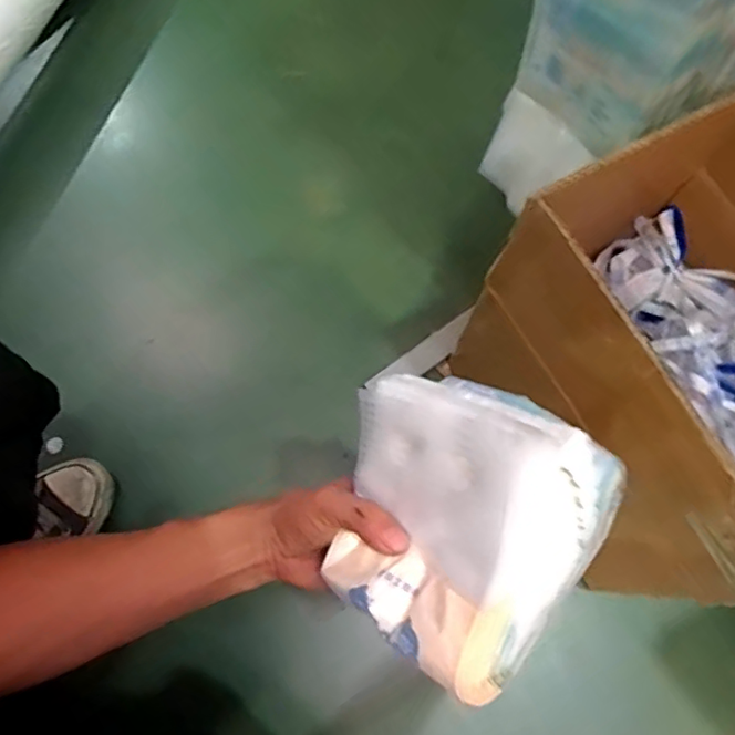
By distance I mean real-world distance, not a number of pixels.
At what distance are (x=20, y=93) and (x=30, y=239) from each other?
0.722ft

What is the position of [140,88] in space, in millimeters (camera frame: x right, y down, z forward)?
(-332, -408, 938)

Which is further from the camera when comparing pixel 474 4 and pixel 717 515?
pixel 474 4

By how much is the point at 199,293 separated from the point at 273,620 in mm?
436

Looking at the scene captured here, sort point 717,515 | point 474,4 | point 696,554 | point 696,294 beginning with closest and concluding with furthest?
1. point 717,515
2. point 696,554
3. point 696,294
4. point 474,4

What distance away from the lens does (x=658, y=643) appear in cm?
76.9

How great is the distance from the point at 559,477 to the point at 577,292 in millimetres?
189

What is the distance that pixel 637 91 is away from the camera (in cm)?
49.1

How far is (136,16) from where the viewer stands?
1006 millimetres

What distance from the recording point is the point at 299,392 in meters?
0.846

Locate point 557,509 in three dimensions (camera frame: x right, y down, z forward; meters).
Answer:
(0.103, 0.077, 0.347)

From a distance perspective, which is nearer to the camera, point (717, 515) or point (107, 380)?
point (717, 515)

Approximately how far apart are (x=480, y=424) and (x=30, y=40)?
90.9 cm

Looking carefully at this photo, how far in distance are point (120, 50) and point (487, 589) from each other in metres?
1.004

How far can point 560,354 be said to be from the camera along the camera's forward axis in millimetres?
542

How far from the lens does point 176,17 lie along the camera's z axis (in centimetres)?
101.2

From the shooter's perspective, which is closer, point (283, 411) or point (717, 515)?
point (717, 515)

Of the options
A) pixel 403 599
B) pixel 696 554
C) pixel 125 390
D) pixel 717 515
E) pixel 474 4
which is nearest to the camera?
pixel 403 599

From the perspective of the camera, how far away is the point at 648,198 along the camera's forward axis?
2.098ft

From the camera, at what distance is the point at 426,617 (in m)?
0.367

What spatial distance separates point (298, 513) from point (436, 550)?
4.04 inches

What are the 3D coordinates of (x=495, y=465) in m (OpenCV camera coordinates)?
(0.070, 0.054, 0.351)

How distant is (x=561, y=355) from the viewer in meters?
0.541
